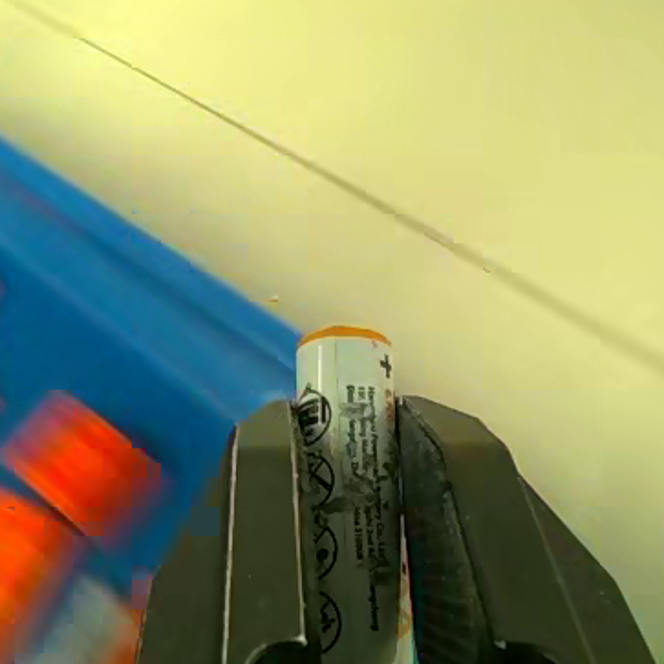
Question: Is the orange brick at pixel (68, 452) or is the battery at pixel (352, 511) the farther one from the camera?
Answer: the orange brick

